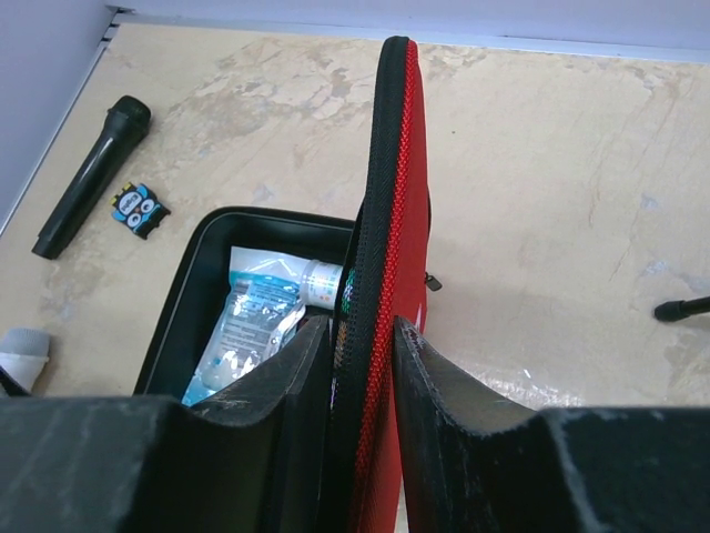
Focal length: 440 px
**Question:** Quick one: the spot at pixel (x=543, y=375) or the spot at pixel (x=406, y=381), which is farther out from the camera?
**Answer:** The spot at pixel (x=543, y=375).

**Question:** Quick one: the spot at pixel (x=577, y=396) or the spot at pixel (x=93, y=67), which is farther out from the camera?
**Answer:** The spot at pixel (x=93, y=67).

**Question:** How far from the camera would you say the spot at pixel (x=657, y=17) is in cm?
**Answer:** 47.1 cm.

**Question:** What's the as-the-crow-flies distance from the spot at pixel (x=453, y=179) to the spot at pixel (x=93, y=67) in cm?
**Answer:** 59.6 cm.

**Question:** Guess how far the spot at pixel (x=453, y=179) is from the lens. Use cm.
**Answer:** 48.1 cm.

